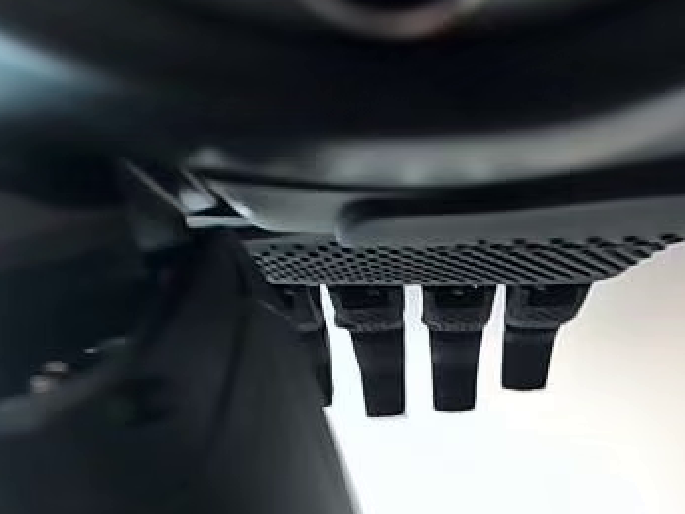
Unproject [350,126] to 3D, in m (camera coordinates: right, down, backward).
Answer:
(0.001, -0.011, -0.053)

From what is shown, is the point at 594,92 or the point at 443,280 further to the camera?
the point at 443,280

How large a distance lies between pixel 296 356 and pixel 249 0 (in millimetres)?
35

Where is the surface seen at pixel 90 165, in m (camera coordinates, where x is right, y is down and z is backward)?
(-0.021, -0.007, -0.057)

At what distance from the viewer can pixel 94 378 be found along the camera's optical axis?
5.2 centimetres

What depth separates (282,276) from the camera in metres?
0.097

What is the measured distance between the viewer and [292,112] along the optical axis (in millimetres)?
53

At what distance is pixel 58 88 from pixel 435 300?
111 mm

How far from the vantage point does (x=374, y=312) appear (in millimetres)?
144

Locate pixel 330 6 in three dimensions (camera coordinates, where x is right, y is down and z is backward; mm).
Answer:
(-1, -19, -49)

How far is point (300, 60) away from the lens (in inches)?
2.01

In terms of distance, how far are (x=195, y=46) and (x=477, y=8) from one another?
0.022m

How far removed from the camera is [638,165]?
0.058m

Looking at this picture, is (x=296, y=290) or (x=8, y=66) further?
(x=296, y=290)

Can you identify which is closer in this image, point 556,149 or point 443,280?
point 556,149

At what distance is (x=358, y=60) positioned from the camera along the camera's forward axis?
0.051 metres

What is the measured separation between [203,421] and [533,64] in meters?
0.041

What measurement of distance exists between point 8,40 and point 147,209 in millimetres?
15

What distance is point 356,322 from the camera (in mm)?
148

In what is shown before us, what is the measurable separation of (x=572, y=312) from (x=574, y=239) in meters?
0.083

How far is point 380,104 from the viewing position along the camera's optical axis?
52 mm
